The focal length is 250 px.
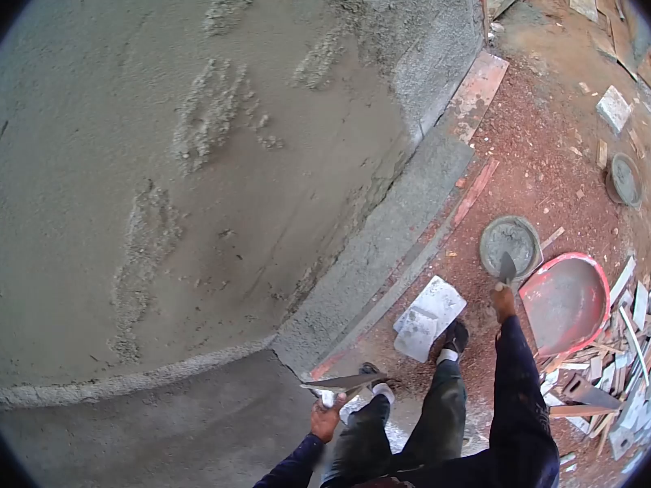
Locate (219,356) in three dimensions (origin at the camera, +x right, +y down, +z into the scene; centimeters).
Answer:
(-50.5, 53.9, 103.0)

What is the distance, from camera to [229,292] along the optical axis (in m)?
0.748

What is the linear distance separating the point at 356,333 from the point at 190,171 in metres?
1.074

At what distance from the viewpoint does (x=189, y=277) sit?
56.7 cm

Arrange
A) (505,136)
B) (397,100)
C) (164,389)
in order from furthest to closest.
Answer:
(505,136) > (164,389) > (397,100)

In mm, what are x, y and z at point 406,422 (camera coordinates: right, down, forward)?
(444, 997, 1069)

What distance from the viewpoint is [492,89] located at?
83.3 centimetres

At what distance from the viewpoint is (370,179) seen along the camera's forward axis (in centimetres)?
91.4

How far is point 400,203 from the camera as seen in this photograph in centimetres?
109.4

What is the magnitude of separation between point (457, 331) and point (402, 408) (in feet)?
1.810

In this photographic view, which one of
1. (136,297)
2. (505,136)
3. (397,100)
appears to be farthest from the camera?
(505,136)

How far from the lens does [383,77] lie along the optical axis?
56.9 centimetres

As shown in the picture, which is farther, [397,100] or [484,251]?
[484,251]

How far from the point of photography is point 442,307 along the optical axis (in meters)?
0.985

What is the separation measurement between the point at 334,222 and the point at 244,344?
0.755 metres

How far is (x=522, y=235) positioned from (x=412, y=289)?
0.579m

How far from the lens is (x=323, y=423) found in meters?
0.454

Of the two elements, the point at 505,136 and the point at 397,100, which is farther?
the point at 505,136

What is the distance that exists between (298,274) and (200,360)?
0.596 meters

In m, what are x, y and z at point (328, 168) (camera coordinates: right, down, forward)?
(0.008, -0.215, 0.691)

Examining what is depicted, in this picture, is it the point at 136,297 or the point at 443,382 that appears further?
the point at 443,382

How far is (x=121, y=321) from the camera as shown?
45.0cm

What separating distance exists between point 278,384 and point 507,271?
4.150 feet
